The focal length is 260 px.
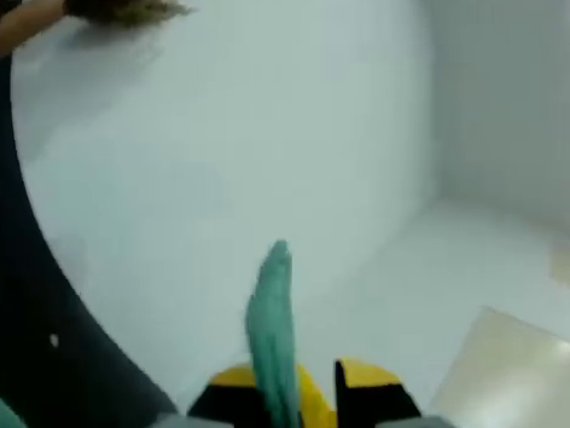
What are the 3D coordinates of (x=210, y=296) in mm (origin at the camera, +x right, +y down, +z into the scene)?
(-190, 203, 597)

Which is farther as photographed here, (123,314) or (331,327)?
(331,327)

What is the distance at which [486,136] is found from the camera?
1063 millimetres

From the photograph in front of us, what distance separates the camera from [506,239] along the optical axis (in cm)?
89.9

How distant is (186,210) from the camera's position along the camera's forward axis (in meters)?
0.517

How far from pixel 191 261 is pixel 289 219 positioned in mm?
290

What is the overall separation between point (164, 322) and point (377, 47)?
111.4 cm

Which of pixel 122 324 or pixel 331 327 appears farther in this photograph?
pixel 331 327

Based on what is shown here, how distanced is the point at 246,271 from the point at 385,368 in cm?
46.3

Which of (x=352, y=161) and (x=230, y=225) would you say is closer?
(x=230, y=225)

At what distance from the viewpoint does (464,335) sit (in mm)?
561

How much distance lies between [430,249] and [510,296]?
422mm

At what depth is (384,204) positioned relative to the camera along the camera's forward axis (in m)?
1.010

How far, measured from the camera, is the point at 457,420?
348 mm

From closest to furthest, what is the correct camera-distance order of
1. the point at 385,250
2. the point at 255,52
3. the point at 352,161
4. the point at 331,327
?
the point at 255,52 < the point at 331,327 < the point at 352,161 < the point at 385,250

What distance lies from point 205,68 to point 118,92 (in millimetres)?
187

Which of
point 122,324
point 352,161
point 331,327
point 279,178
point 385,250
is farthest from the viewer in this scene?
point 385,250

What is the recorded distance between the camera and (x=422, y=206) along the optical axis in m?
1.284

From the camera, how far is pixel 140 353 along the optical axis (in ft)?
1.597

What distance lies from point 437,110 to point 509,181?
60.3 centimetres

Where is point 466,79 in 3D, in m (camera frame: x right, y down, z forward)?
(0.971, -0.788, 0.994)

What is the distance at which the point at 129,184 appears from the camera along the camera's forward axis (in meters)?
0.427

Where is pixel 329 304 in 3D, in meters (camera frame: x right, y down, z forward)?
(0.148, 0.304, 0.816)
